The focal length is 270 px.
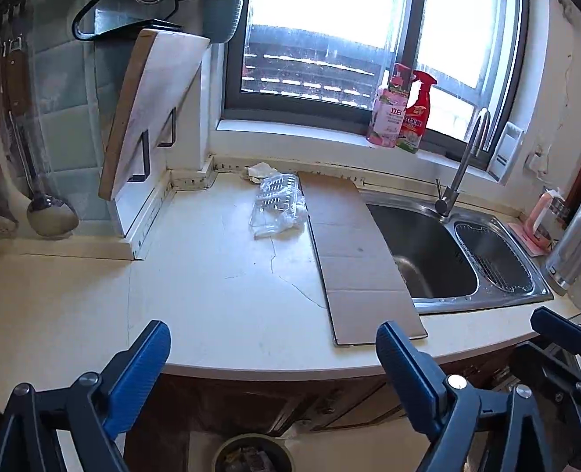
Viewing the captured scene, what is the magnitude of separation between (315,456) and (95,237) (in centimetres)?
99.7

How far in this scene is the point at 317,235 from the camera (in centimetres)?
53.8

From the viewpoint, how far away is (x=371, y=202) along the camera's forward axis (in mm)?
731

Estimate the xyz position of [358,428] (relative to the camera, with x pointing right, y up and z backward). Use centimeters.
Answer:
(28.8, -75.7, -85.6)

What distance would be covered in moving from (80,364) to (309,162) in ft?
2.321

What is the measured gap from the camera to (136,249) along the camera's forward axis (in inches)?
16.66

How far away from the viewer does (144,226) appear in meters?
0.462

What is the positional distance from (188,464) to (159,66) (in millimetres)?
1103

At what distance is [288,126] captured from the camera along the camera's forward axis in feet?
2.449

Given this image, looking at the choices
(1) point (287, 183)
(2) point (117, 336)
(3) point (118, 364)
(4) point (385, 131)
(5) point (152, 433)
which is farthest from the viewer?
(4) point (385, 131)

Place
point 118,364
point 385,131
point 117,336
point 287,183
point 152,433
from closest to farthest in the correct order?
point 118,364 < point 117,336 < point 152,433 < point 287,183 < point 385,131

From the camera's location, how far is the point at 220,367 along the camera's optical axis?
1.011 feet

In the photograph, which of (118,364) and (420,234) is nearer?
(118,364)

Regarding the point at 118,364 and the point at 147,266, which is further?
the point at 147,266

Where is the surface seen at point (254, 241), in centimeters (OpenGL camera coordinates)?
(-6.8, -1.0, -50.9)

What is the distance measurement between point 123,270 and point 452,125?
1.149 meters

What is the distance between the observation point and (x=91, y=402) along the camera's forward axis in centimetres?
5.2

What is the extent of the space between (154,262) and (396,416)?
100.3cm

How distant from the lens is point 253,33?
64.0 cm

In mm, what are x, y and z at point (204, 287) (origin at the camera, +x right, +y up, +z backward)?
(-134, -80, -405)

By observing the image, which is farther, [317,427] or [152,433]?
[317,427]

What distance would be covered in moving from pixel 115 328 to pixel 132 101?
304 mm

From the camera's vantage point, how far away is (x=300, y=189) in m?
0.678
